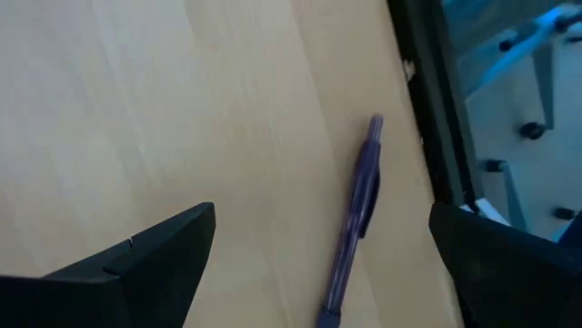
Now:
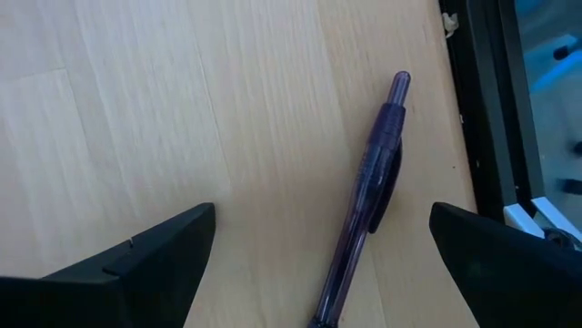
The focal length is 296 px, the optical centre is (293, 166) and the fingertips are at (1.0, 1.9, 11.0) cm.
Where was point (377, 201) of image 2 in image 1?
[362, 212]
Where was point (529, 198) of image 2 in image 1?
[474, 200]
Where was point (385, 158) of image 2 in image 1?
[366, 179]
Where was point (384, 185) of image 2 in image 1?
[366, 199]
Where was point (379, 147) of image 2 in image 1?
[363, 172]
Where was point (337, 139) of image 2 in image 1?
[326, 156]
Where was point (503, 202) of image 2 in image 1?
[454, 204]
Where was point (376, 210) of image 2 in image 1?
[364, 219]
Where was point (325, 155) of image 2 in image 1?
[317, 169]
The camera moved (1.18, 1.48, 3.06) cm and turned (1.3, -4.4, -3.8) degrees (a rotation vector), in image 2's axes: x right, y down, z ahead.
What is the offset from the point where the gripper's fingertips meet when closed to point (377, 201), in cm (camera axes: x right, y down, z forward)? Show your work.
Same point in image 1: (362, 212)
Lens distortion: small
Without the rotation = (362, 212) rotated by (-1.3, 4.4, 3.8) degrees = (383, 225)
Disparity in y = 225 - 201 = 24 px
Pixels from centre = 225 - 166 = 59 px
Depth = (focal length * move down - pixels from centre * move ahead) / disparity = (296 * 1.48 - 59 * 3.06) / 24 = (438.08 - 180.54) / 24 = 257.54 / 24 = 10.7 cm
Right of the camera = (x - centre x) * depth / focal length = (377 - 293) * 10.7 / 296 = 3.0 cm
Down from the camera = (y - centre y) * depth / focal length = (201 - 166) * 10.7 / 296 = 1.3 cm
From the fingertips = (right, down, depth) - fingertips = (3.0, 1.3, 10.7) - (1.0, 1.9, 11.0) = (2.0, -0.6, -0.3) cm
Between the fingers? maybe
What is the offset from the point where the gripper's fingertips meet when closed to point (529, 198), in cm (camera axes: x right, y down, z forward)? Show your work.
Same point in image 1: (474, 200)
Lens distortion: small
Without the rotation = (474, 200) rotated by (-1.3, 4.4, 3.8) degrees = (504, 222)
Disparity in x = 504 - 529 = -25 px
Pixels from centre = 504 - 293 = 211 px
Depth = (focal length * move right - pixels from centre * move ahead) / disparity = (296 * 1.18 - 211 * 3.06) / (-25) = (349.28 - 645.66) / (-25) = -296.38 / (-25) = 11.9 cm
Right of the camera = (x - centre x) * depth / focal length = (529 - 293) * 11.9 / 296 = 9.5 cm
Down from the camera = (y - centre y) * depth / focal length = (198 - 166) * 11.9 / 296 = 1.3 cm
From the fingertips = (right, down, depth) - fingertips = (9.5, 1.3, 11.9) - (1.0, 1.9, 11.0) = (8.5, -0.6, 0.9) cm
Between the fingers? no
